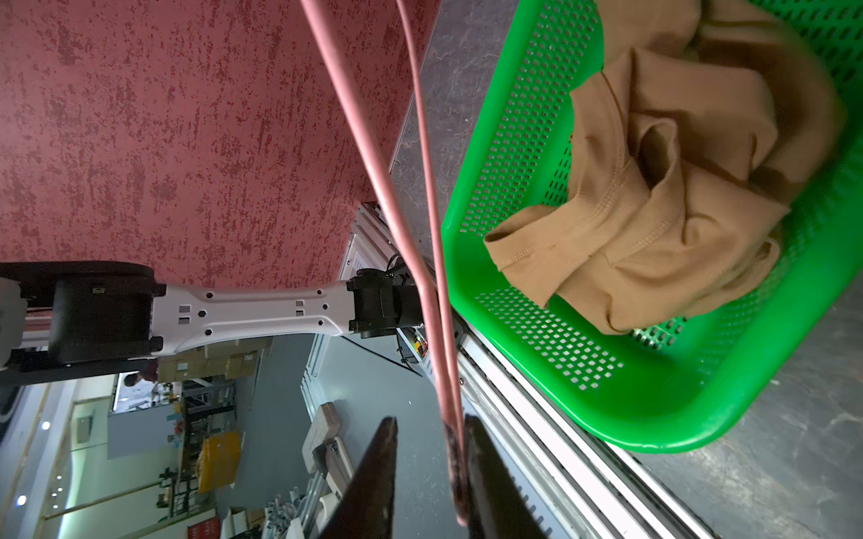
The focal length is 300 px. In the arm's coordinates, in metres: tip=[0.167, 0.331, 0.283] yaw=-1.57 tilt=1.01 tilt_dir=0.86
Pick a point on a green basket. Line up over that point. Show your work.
Green basket: at (657, 388)
Where the gripper would land: (664, 354)
Error right in the picture: about 0.003 m
Error up in the picture: about -0.020 m
Picture right, in the arm's axes = (cos(yaw), sin(yaw)) = (cos(-1.57), sin(-1.57)) = (0.001, -1.000)
Picture up, in the arm's axes = (-sin(yaw), cos(yaw)) = (1.000, 0.001)
Move = error right * picture right + error up * picture up = 0.003 * (0.001, -1.000) + (-0.020) * (1.000, 0.001) = (-0.020, -0.003) m
Goal = tip + move = (0.167, 0.331) + (-0.020, -0.003) = (0.147, 0.328) m
Length of the move = sqrt((-0.020)^2 + (-0.003)^2) = 0.02022 m
Lined up before the move (within 0.02 m)? 0.02022 >= 0.02, so no
